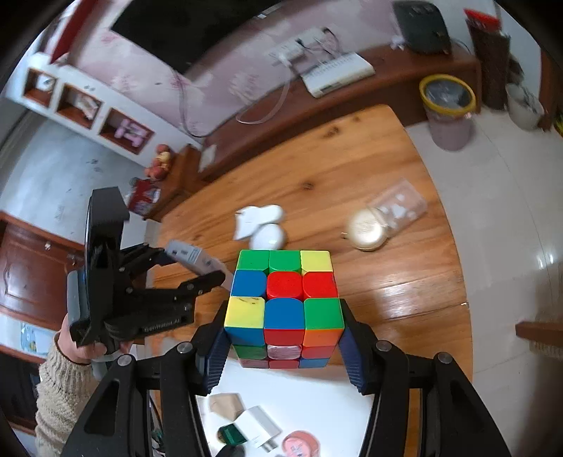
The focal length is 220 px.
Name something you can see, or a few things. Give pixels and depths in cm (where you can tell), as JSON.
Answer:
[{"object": "multicoloured puzzle cube", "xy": [285, 292], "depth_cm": 10.2}, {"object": "white tray", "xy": [317, 394], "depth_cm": 21.8}, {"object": "knitted sleeve", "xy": [63, 380]}]

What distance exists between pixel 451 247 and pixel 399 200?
8.2 cm

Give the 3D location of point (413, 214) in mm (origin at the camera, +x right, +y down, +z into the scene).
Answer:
(147, -39, 216)

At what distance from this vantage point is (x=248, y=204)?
37.9cm

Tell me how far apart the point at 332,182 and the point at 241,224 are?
0.16 meters

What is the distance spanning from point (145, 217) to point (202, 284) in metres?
1.40

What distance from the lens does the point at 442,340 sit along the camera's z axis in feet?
0.54

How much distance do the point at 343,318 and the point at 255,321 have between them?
0.04 meters

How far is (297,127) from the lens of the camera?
0.90 m

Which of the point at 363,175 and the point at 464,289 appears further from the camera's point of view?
the point at 363,175

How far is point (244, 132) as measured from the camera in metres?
1.02

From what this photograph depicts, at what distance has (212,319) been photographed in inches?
13.80

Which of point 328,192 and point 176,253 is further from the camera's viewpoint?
point 328,192

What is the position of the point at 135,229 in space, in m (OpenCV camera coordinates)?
(-1.744, -0.225, 2.093)

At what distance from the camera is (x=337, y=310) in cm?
9.5

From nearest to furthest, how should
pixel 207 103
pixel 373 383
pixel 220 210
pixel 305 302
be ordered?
pixel 373 383
pixel 305 302
pixel 220 210
pixel 207 103

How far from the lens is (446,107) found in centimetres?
55.3

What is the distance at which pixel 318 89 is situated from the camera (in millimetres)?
758
